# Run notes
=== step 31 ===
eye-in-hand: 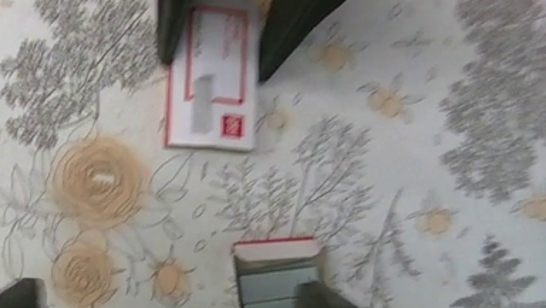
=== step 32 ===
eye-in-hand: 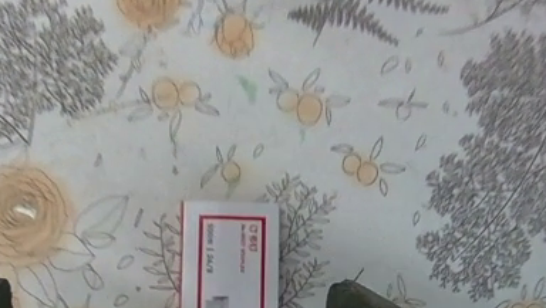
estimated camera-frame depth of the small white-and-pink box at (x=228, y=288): 23.7 cm
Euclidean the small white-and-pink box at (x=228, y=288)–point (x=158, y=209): 4.3 cm
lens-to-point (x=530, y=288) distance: 28.1 cm
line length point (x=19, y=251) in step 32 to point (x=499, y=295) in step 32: 20.3 cm
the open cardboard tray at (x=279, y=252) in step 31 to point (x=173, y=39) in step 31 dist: 10.2 cm
